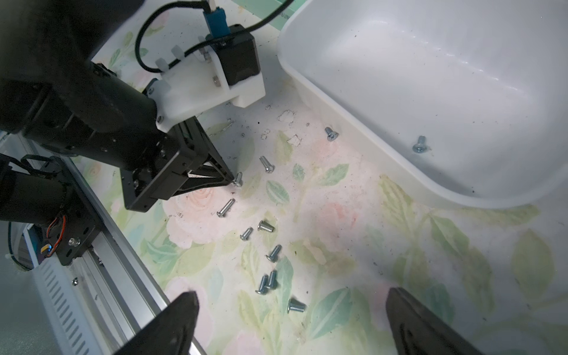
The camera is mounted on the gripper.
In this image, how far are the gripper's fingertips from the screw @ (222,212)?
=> My estimate: 6.4 in.
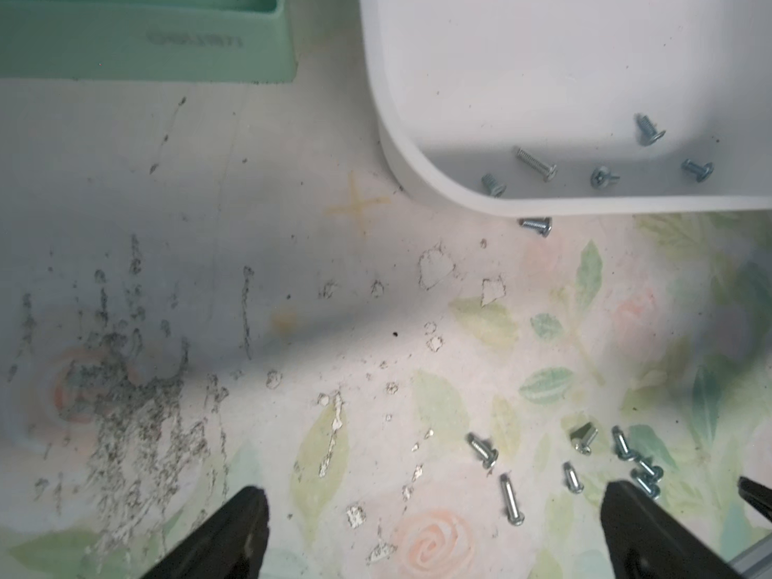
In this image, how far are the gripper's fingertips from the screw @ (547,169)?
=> My estimate: 6.6 in.
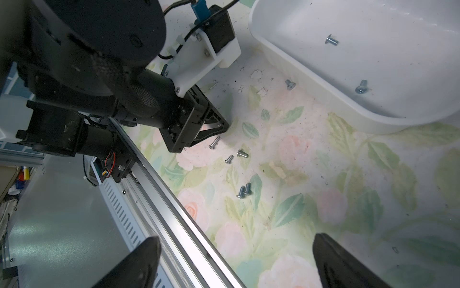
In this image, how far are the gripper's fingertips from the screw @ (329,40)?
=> My estimate: 11.2 in.
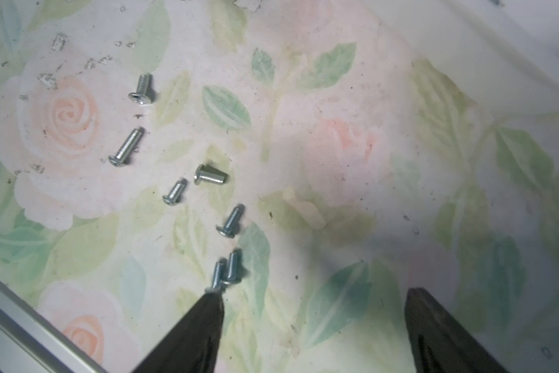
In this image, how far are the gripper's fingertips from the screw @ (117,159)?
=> My estimate: 5.5 in.
